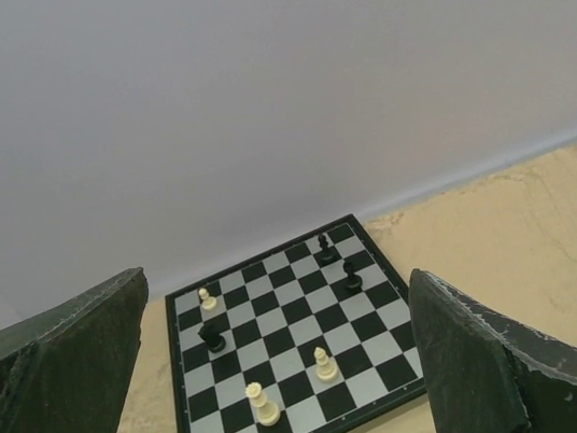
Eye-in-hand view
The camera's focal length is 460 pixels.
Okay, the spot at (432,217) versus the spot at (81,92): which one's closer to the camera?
Of the two, the spot at (432,217) and the spot at (81,92), the one nearest the camera is the spot at (81,92).
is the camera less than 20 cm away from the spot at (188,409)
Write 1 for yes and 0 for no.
0
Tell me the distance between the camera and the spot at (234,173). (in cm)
The image puts the spot at (234,173) at a depth of 68.4 cm.
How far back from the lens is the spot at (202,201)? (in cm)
The distance between the lens and the spot at (202,201) is 70.0 cm.
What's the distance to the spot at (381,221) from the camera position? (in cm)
The spot at (381,221) lies at roughly 72.3 cm from the camera.
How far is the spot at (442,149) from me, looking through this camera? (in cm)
Relative to the camera, the spot at (442,149) sits at a depth of 72.8 cm.
